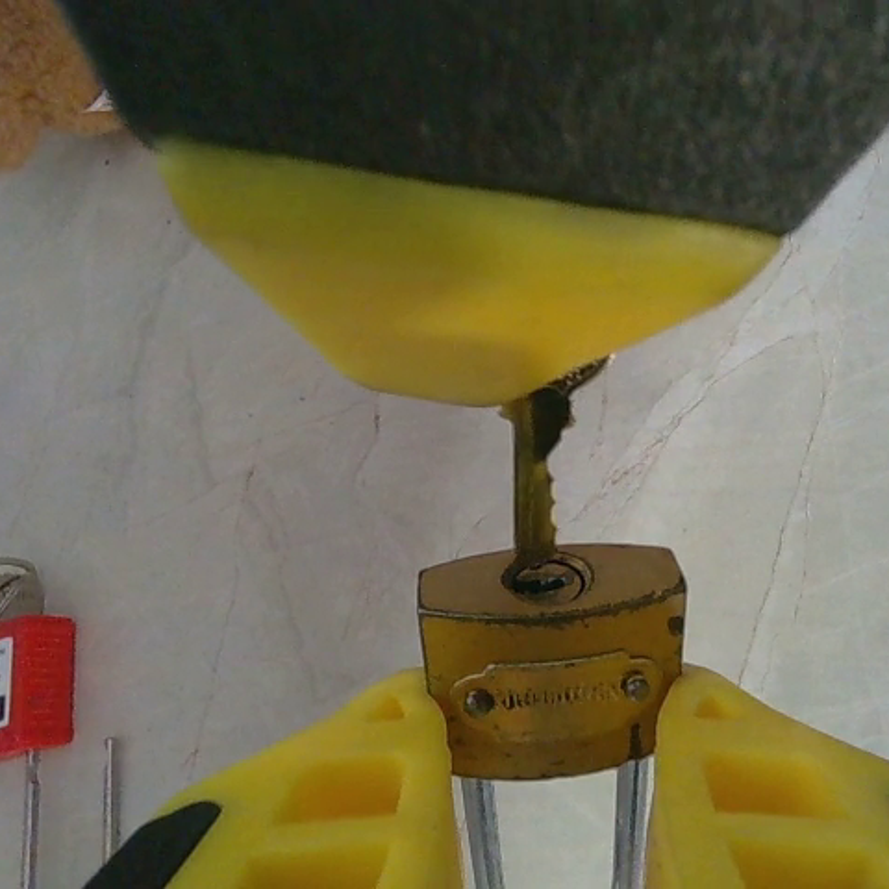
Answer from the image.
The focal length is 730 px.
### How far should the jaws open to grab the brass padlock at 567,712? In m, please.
~0.029 metres.

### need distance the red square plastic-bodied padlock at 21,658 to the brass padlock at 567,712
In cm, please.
~25.2 centimetres.

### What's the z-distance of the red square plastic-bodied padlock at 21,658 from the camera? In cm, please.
~24.8 centimetres.

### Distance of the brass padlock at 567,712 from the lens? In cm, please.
~8.1 centimetres.

